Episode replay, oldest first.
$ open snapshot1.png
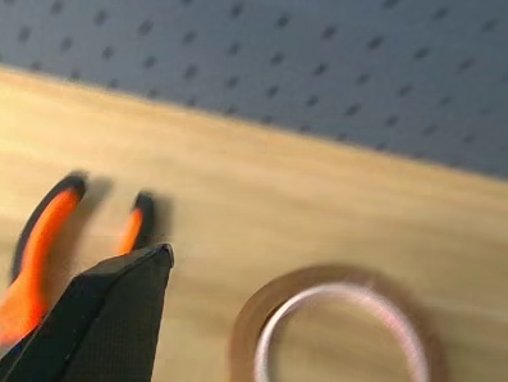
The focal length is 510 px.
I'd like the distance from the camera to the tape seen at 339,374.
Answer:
The tape seen at 339,374 sits about 9.5 in away.
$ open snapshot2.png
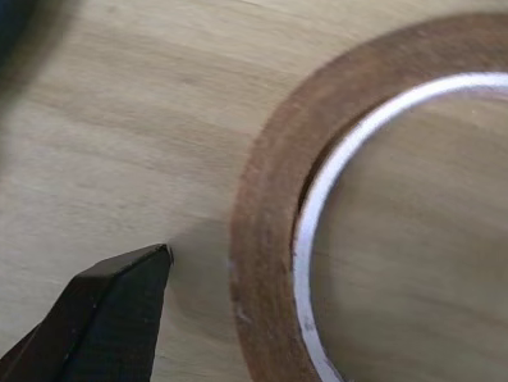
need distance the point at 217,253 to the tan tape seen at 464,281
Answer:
~2.1 in
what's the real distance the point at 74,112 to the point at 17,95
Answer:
0.5 in
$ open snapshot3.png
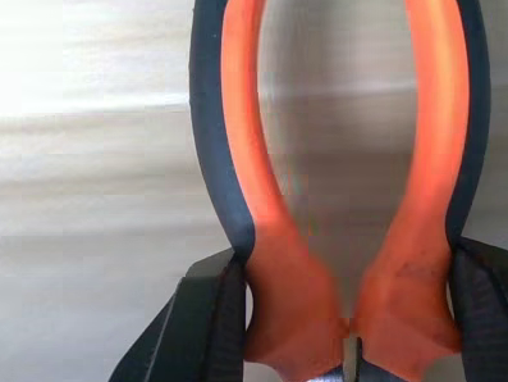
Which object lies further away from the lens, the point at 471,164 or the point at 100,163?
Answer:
That's the point at 100,163.
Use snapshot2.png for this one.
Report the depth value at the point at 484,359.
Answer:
Around 4.0 in.
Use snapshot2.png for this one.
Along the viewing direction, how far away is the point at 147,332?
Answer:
That's 3.4 in.
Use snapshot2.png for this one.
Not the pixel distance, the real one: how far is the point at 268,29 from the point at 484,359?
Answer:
About 3.3 in.
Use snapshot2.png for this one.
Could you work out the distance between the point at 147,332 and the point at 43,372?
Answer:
Roughly 1.0 in.
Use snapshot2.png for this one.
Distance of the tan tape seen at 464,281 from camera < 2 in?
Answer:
no
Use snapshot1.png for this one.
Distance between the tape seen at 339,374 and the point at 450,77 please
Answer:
About 6.6 in, straight-line.
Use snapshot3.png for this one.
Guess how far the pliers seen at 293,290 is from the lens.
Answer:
Roughly 3.5 in.
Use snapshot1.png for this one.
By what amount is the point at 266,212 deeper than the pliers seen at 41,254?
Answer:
Approximately 1.9 in.
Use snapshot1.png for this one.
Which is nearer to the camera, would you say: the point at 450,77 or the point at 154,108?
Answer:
Pretty sure it's the point at 450,77.
